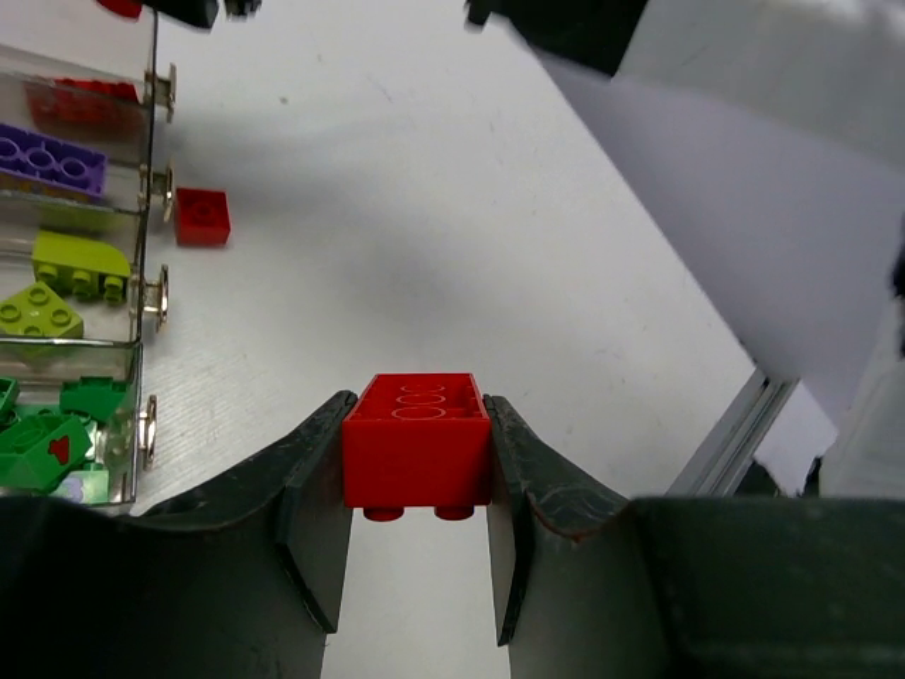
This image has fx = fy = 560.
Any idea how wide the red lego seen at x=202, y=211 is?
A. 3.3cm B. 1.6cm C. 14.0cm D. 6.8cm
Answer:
A
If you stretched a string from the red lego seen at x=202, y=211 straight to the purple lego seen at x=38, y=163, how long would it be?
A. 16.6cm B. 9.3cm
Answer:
B
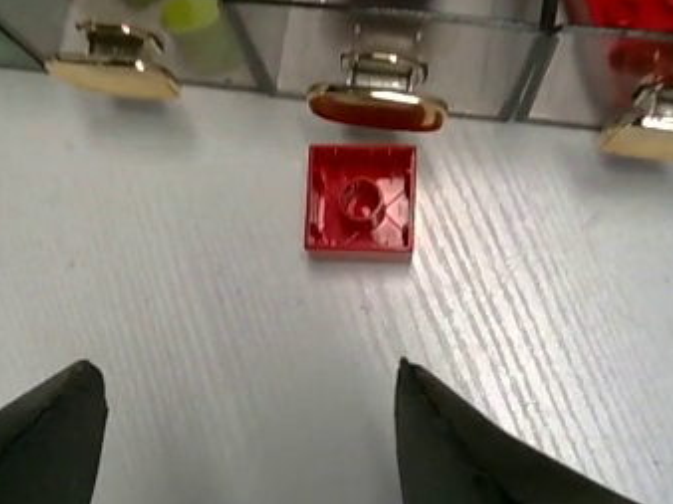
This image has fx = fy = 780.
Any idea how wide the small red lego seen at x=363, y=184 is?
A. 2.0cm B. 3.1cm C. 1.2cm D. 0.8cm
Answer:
B
